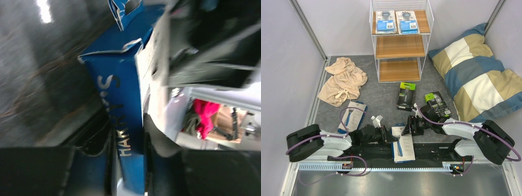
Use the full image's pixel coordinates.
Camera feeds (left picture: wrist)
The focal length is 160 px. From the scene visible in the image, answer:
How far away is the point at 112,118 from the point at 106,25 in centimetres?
7.9

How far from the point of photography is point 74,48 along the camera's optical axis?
109 mm

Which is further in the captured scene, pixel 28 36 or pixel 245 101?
pixel 245 101

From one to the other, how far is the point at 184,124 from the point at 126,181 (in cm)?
71.1

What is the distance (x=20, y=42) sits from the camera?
3.13 inches

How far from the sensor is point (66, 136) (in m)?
0.12

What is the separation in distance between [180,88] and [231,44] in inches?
14.27

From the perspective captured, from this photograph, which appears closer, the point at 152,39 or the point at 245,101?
the point at 152,39

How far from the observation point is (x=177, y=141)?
0.71 m

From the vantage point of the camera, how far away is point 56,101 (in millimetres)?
108

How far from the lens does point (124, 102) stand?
0.10 m

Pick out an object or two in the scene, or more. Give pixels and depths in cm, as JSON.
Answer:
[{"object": "pack", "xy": [122, 102], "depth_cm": 9.5}]

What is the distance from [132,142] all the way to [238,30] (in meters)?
0.12

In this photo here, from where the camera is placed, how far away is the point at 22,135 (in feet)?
0.30

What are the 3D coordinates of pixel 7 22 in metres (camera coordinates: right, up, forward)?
(-0.058, 0.035, 0.072)

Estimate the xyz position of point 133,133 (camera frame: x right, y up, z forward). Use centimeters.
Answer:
(0.0, -2.5, 11.2)

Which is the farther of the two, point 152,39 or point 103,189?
point 152,39

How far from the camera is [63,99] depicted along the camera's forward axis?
113 millimetres
